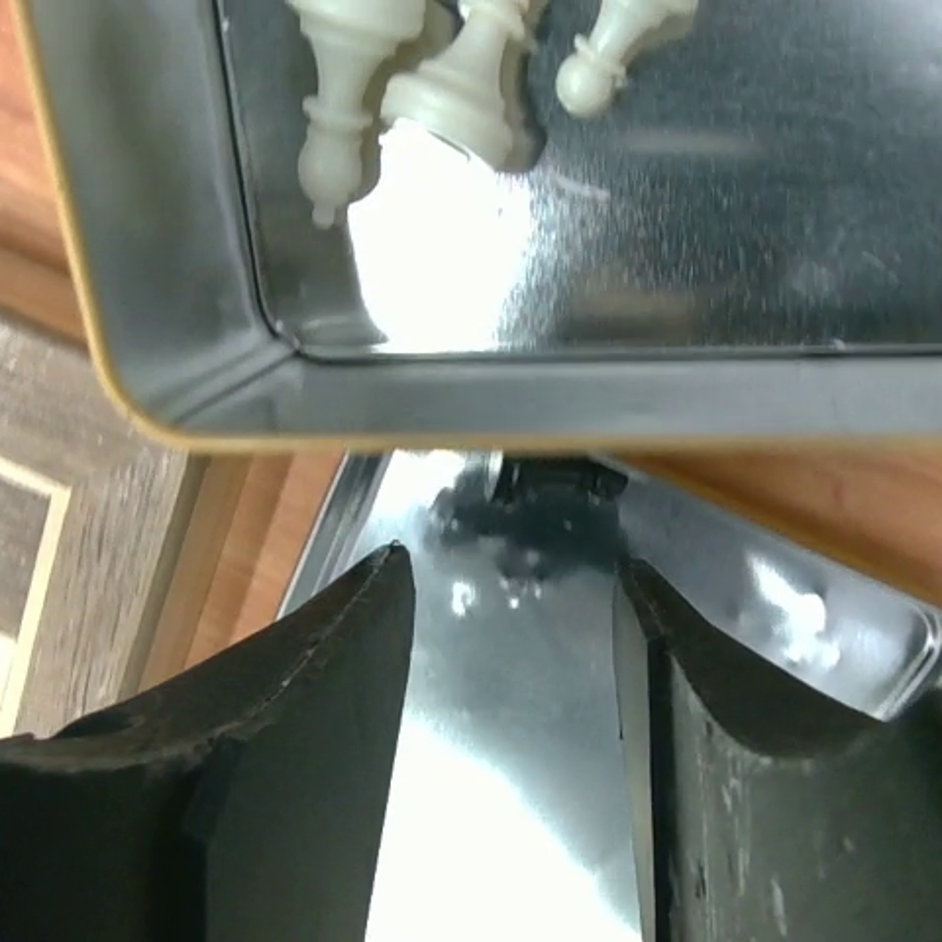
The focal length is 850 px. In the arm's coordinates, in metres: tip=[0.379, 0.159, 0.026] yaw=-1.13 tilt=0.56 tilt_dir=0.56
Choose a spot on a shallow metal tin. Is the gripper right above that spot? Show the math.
Shallow metal tin: at (774, 236)
Where the gripper would land: (514, 552)
Error right in the picture: about 0.043 m
Error up in the picture: about 0.056 m
Picture right, in the arm's axes = (cos(yaw), sin(yaw)) = (cos(-1.13), sin(-1.13)) = (0.427, -0.904)
Picture up, in the arm's axes = (-sin(yaw), cos(yaw)) = (0.904, 0.427)
Move = error right * picture right + error up * picture up = 0.043 * (0.427, -0.904) + 0.056 * (0.904, 0.427) = (0.069, -0.015) m
New position = tip + move = (0.379, 0.159) + (0.069, -0.015) = (0.448, 0.144) m
Distance to move = sqrt(0.069^2 + (-0.015)^2) = 0.071 m
Lined up (within 0.02 m)? 0.071 >= 0.02, so no
